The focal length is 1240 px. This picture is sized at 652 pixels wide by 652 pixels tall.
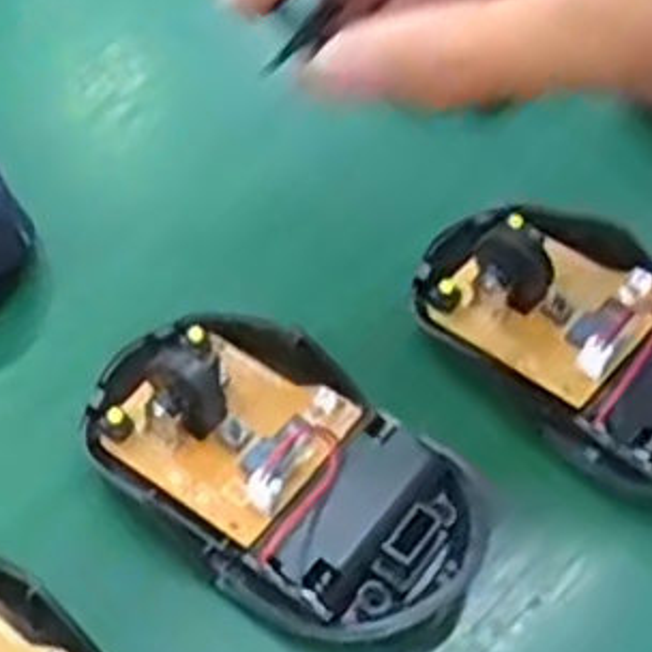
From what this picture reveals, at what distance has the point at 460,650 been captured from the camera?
10.70 inches

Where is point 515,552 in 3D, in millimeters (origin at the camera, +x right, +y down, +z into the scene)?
(43, 51, 286)

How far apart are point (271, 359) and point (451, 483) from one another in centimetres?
5.4

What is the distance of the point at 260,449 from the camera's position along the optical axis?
287 mm

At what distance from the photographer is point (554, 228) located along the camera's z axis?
1.085 feet

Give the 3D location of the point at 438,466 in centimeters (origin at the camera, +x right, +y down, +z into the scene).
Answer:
(2.5, 3.2, 28.5)

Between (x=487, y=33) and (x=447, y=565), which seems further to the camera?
(x=447, y=565)

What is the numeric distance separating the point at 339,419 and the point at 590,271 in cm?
8.0

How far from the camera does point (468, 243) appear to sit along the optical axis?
0.335 m

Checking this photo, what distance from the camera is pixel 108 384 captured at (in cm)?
29.6

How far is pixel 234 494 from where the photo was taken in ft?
0.927

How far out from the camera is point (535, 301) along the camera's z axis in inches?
12.37

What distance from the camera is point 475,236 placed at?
0.335 m

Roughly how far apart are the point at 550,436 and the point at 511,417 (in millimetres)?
10

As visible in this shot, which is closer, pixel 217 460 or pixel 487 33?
pixel 487 33

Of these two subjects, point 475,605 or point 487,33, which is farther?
point 475,605

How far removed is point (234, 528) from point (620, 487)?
0.090 metres

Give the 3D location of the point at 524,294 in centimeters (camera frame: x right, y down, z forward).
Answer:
(4.9, -0.8, 31.5)

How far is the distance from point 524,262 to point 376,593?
89mm

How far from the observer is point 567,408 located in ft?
0.985

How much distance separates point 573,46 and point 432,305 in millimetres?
92
